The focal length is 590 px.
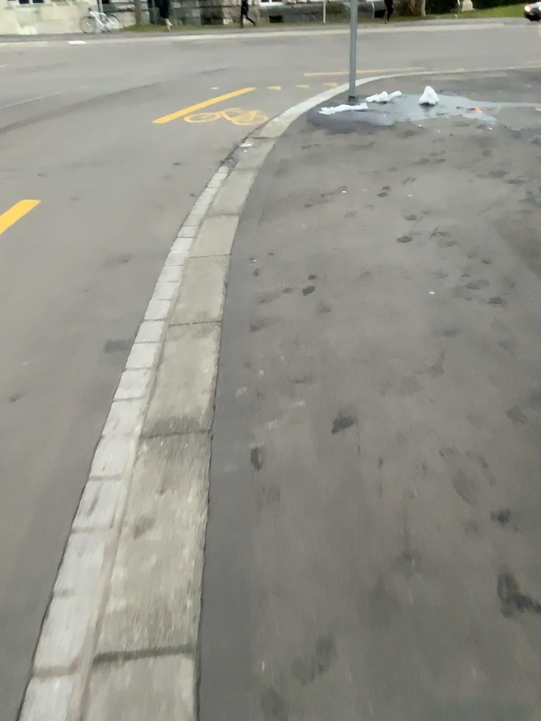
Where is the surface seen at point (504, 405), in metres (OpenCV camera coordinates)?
(0.84, 0.19, 2.12)

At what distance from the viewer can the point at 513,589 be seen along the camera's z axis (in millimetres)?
1484

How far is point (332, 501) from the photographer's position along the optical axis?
177cm

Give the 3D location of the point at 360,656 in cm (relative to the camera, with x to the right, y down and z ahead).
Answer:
(21, 69, 136)

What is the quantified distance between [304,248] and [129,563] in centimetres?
226

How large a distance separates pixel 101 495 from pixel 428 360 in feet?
4.40

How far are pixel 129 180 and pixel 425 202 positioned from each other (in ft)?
7.79

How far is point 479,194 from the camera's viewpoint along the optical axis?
4.20 meters

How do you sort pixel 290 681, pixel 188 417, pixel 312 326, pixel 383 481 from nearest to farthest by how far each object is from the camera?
pixel 290 681 < pixel 383 481 < pixel 188 417 < pixel 312 326

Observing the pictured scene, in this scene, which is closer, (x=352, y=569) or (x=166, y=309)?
(x=352, y=569)

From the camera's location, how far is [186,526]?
1.72 m

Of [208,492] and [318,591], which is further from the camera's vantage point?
[208,492]

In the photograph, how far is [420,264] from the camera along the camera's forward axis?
3.19 m

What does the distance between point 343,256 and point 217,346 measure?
3.70ft

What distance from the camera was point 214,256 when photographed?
3426 mm

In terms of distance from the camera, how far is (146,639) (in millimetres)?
1430

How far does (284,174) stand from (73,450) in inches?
131

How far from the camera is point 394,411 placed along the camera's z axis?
2121 millimetres

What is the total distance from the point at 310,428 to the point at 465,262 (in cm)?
164

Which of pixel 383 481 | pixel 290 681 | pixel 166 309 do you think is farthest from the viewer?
pixel 166 309

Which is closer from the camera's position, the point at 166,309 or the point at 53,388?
the point at 53,388

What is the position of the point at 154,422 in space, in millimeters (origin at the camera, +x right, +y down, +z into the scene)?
(-414, 253, 2152)

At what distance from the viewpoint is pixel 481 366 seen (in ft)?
7.66
